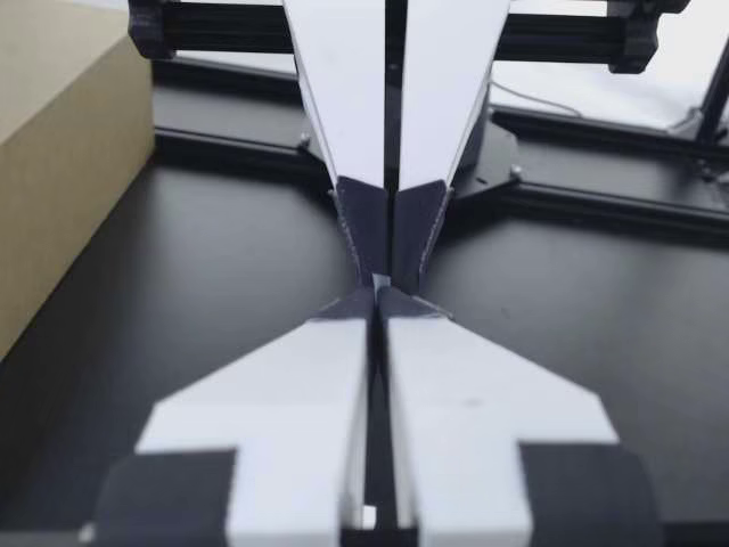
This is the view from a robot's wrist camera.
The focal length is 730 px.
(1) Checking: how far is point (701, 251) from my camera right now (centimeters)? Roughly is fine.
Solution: Estimated at 62 cm.
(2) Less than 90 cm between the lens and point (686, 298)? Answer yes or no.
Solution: yes
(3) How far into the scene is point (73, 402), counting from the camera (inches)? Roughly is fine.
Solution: The camera is 16 in from point (73, 402).
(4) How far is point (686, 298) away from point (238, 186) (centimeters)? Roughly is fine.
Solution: My estimate is 37 cm.
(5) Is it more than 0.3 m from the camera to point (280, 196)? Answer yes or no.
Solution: yes
